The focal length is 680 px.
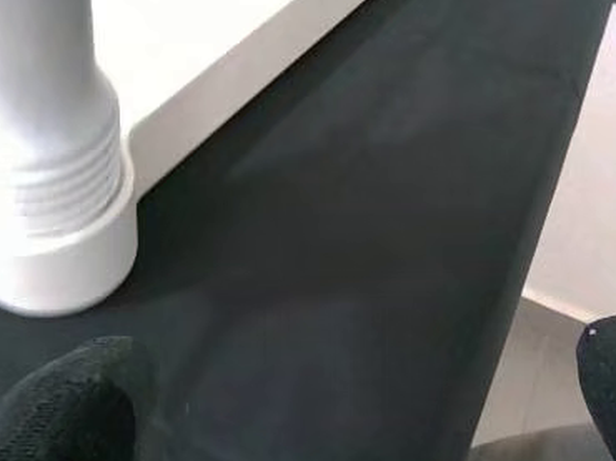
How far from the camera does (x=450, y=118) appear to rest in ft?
0.997

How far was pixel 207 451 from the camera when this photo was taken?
193 millimetres

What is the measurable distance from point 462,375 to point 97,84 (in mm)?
141

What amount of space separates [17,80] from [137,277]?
90 millimetres

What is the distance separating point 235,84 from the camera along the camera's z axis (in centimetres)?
28.4

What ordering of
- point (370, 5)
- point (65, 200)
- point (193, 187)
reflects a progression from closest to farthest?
point (65, 200) → point (193, 187) → point (370, 5)

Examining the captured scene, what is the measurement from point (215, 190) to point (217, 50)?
0.058m

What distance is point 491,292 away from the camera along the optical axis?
9.50 inches

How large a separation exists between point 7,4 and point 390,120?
18.5cm

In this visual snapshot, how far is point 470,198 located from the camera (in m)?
0.272

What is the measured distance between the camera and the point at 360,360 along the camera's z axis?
0.217m

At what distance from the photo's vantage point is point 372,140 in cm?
28.8

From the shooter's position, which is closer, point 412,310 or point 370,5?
point 412,310

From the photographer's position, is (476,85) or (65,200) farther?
(476,85)

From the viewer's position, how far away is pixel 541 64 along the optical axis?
33.9 centimetres

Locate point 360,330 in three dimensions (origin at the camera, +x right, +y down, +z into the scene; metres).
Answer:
(0.018, 0.034, 0.225)

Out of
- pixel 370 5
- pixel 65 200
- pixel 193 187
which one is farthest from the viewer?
pixel 370 5

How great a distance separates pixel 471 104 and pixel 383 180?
0.234 feet

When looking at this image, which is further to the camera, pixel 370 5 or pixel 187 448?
pixel 370 5

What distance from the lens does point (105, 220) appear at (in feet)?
0.660

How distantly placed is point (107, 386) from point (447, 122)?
0.245m

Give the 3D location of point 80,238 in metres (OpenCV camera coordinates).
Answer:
(-0.066, 0.003, 0.197)

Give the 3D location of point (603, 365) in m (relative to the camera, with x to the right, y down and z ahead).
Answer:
(0.042, 0.019, 0.094)
